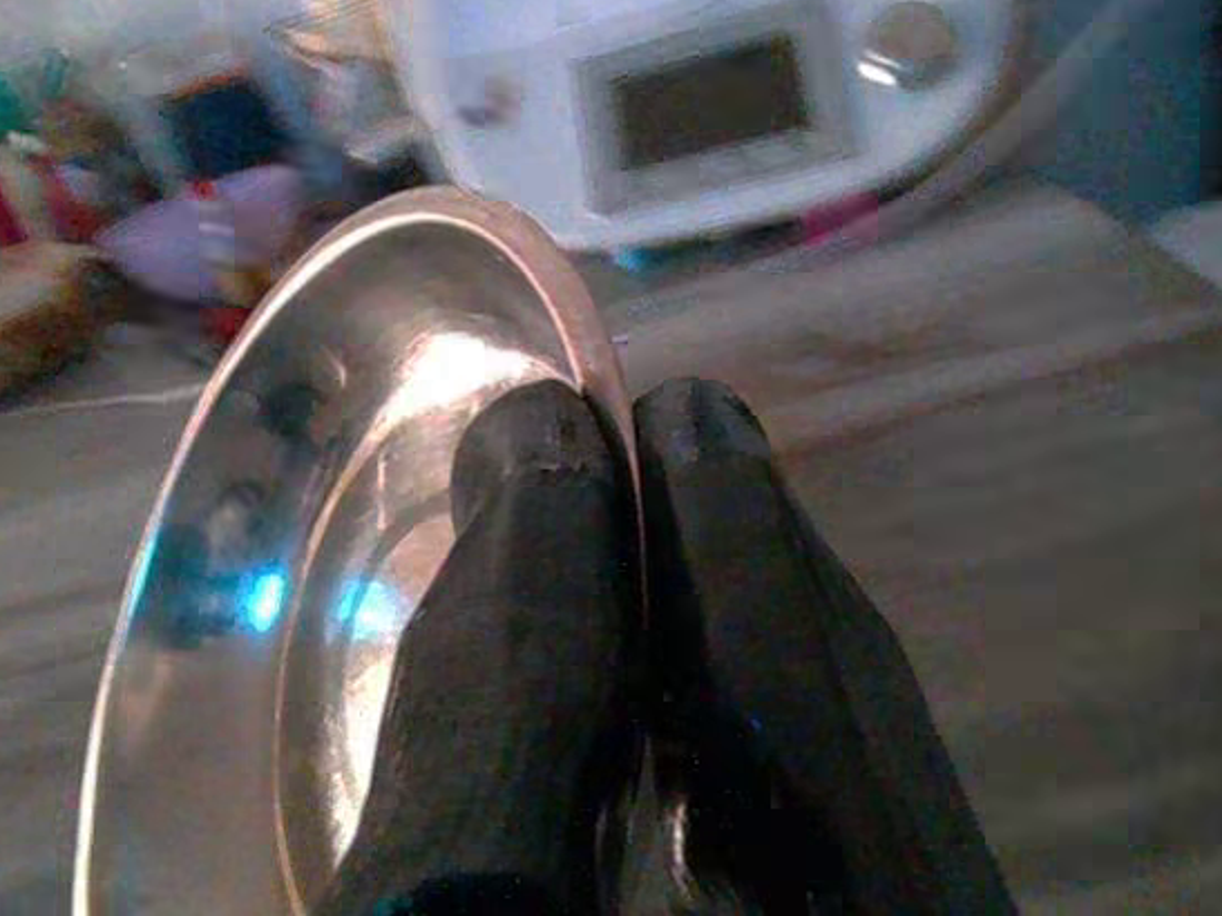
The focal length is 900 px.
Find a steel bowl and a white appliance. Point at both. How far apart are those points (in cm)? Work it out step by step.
Steel bowl: pixel (296, 541), depth ≈ 19.6 cm
White appliance: pixel (771, 79), depth ≈ 38.9 cm
Gap across the image ≈ 22.2 cm
Depth gap = 38.9 - 19.6 = 19.3 cm
Distance = √(gap across the image² + depth gap²) = √(22.2² + 19.3²) = 29.4 cm
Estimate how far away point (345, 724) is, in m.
0.18
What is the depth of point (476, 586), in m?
0.07
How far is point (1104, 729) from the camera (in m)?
0.16
